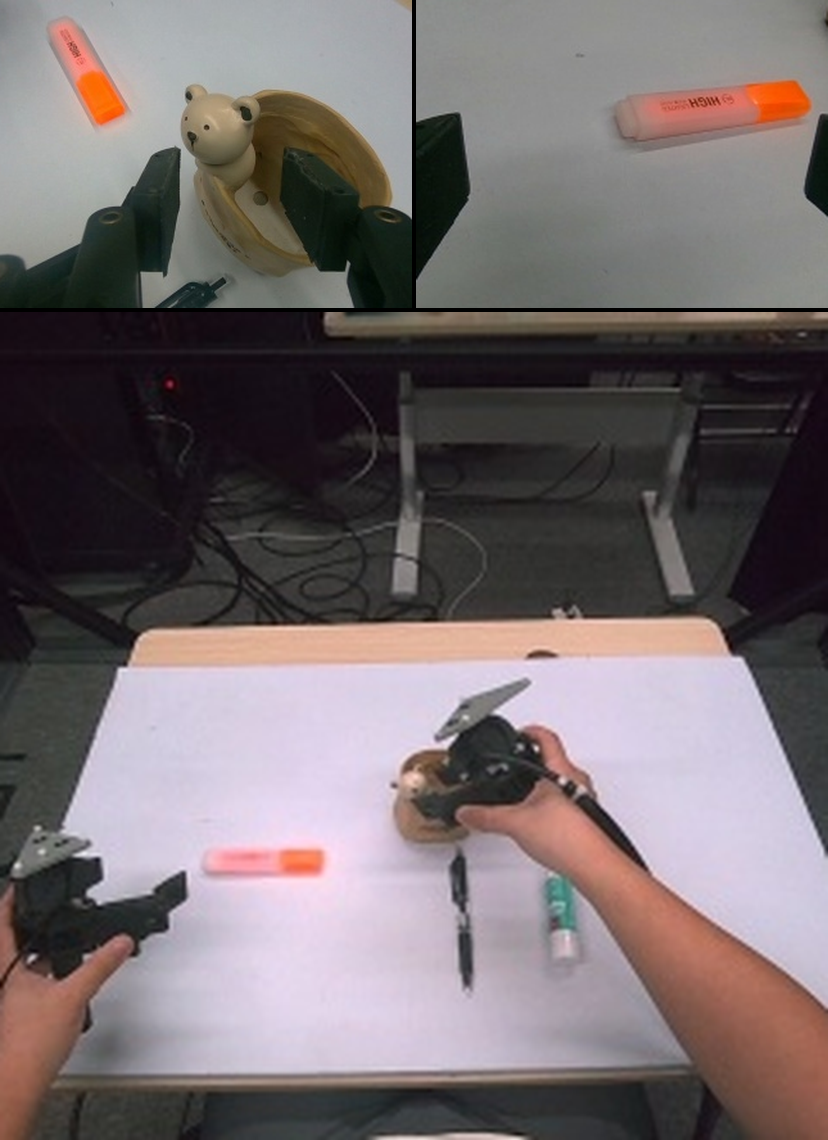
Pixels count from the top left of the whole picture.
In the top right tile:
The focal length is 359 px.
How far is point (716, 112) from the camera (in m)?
0.20
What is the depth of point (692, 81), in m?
0.23
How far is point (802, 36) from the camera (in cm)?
27.4
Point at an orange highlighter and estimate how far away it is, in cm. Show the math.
Position in the image: (713, 107)
Endpoints: (711, 89), (715, 128)
Size in the image = sqrt((715 - 711)^2 + (128 - 89)^2) = 39 px
Actual size: about 2.3 cm
Distance = focal length * actual size / size in the image = 359 * 2.3 / 39 = 21.2 cm
